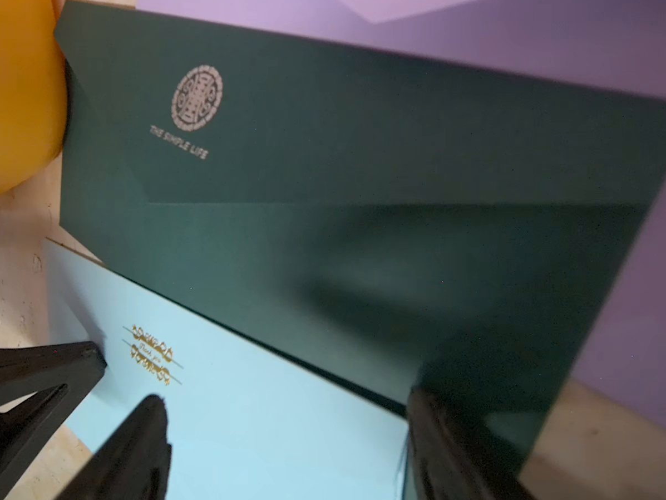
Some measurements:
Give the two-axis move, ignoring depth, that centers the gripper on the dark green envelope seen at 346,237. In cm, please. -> 2 cm right, 3 cm up
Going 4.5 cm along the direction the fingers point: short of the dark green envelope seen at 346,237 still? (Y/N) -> N
